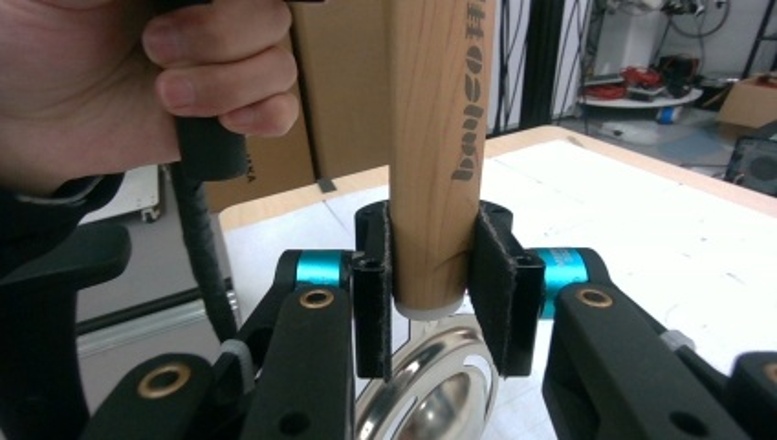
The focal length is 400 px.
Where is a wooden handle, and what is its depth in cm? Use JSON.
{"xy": [440, 30], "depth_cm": 7.7}
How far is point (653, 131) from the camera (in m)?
2.422
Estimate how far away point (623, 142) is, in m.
2.305
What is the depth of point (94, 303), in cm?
115.9
